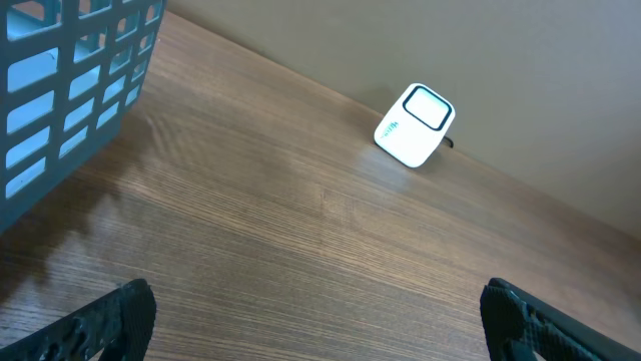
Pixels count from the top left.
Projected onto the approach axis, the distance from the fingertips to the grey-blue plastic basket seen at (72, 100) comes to 101 millimetres.
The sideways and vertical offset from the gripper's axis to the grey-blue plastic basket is 131 millimetres to the left and 36 millimetres up.
